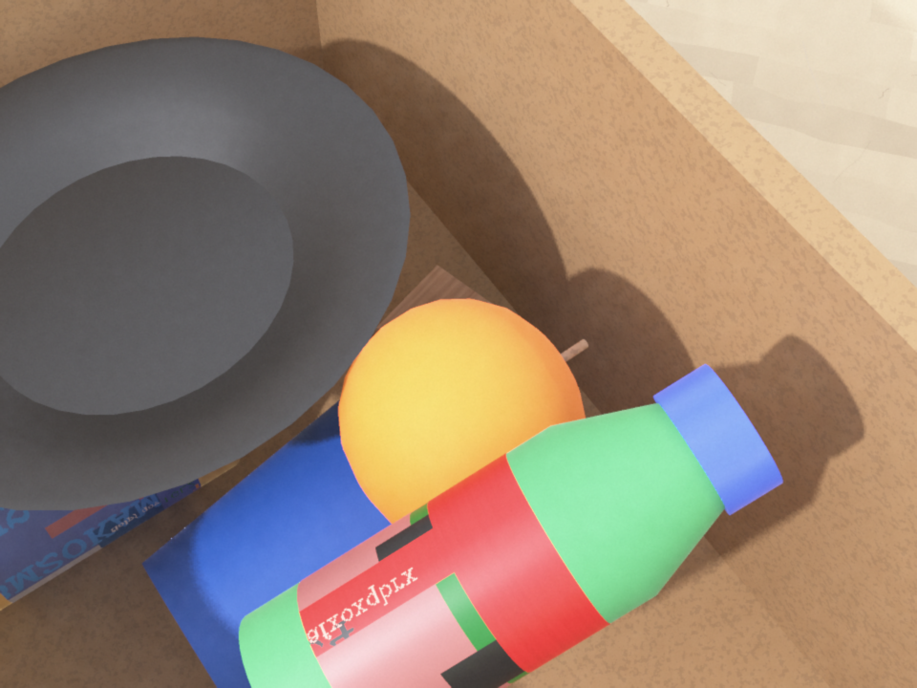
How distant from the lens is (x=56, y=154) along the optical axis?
372mm

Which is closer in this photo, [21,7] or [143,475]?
[143,475]

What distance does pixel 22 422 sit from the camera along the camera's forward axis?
12.58 inches

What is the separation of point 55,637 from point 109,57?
0.609 ft

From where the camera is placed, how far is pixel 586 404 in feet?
1.45

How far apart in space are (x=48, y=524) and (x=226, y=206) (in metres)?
0.11

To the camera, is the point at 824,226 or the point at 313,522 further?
the point at 313,522

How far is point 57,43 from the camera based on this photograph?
0.41 metres

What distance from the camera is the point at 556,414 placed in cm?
29.1

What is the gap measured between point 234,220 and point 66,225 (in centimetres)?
5.1

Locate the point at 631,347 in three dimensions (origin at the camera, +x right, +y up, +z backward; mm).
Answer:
(55, -1, -389)

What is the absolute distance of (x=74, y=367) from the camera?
333 millimetres

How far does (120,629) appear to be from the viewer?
40.1 cm

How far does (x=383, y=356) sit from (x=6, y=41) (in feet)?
0.62

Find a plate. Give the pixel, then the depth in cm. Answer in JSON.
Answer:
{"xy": [181, 261], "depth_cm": 34.9}

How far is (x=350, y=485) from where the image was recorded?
0.34m

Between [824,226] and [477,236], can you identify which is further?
[477,236]

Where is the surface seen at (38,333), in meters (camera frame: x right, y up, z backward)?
(-0.116, 0.003, -0.340)
